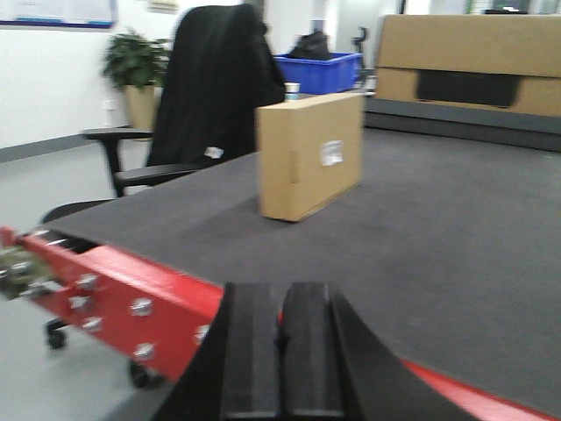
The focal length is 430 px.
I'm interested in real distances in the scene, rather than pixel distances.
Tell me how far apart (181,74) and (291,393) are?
1547 millimetres

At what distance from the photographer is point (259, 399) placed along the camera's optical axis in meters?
0.077

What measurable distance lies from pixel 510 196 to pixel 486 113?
44.6 cm

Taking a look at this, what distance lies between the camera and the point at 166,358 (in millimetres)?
402

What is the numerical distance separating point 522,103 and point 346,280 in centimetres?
89.9

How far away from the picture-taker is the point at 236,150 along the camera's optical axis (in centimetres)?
133.8

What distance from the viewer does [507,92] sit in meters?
1.100

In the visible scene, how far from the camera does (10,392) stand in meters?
1.276

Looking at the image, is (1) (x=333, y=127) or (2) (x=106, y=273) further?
(1) (x=333, y=127)

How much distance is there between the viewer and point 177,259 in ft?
1.543

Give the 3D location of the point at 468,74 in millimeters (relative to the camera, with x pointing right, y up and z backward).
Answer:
(487, 321, -1138)

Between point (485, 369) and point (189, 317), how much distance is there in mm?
239

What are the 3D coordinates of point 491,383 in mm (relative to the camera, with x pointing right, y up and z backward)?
(151, -135, -315)

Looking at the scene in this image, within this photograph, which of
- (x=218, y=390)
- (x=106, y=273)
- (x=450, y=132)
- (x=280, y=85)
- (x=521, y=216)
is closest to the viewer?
(x=218, y=390)

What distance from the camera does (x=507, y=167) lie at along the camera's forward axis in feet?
2.774

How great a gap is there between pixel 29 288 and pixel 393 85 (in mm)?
1077

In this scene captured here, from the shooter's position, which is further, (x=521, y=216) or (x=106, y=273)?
(x=521, y=216)

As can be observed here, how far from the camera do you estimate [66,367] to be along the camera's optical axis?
1378 mm

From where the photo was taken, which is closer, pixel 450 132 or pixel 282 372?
pixel 282 372

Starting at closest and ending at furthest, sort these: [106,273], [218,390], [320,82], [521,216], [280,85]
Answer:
[218,390]
[106,273]
[521,216]
[280,85]
[320,82]

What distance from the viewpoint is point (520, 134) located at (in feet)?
3.467

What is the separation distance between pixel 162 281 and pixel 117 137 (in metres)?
0.968

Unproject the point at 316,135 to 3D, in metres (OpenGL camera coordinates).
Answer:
(0.047, 0.083, -0.584)
